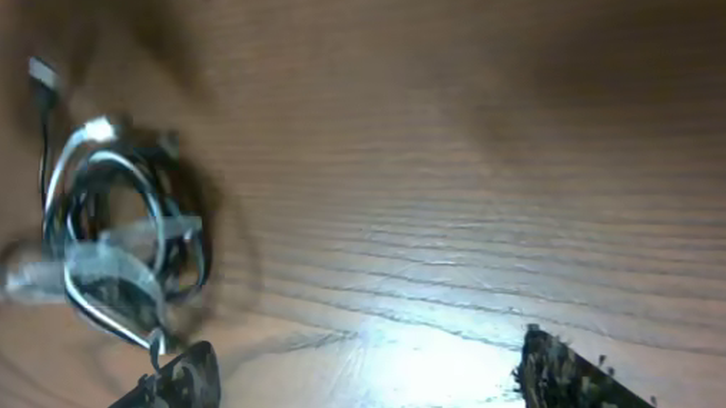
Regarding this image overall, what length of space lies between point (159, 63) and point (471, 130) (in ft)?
0.546

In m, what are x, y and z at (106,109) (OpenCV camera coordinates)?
(-0.144, -0.053, 0.261)

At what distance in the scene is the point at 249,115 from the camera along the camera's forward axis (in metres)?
0.227

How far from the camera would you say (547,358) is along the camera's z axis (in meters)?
0.083

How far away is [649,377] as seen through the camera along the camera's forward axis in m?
0.171

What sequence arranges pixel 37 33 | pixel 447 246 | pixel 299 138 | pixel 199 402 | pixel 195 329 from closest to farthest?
pixel 199 402
pixel 447 246
pixel 299 138
pixel 195 329
pixel 37 33

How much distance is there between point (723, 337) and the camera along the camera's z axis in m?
0.162

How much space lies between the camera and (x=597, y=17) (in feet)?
0.559

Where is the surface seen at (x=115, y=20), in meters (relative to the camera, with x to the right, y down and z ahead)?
(-0.135, -0.100, 0.254)

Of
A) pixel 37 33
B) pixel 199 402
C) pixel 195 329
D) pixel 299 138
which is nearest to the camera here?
pixel 199 402

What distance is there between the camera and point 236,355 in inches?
9.42

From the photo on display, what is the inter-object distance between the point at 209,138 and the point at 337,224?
0.082 metres

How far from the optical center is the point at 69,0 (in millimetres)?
265

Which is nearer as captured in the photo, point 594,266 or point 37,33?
point 594,266

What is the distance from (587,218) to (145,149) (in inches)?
8.66

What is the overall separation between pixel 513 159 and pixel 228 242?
14.3 cm

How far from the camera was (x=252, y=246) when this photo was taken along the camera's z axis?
231 mm

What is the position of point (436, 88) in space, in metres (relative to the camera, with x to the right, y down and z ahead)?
(0.030, -0.048, 0.193)

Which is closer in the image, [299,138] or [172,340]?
[299,138]

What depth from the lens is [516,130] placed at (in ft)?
0.600

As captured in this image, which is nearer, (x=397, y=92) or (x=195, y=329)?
(x=397, y=92)

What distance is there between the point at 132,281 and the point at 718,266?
25.8 centimetres

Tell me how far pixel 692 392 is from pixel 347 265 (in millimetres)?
141
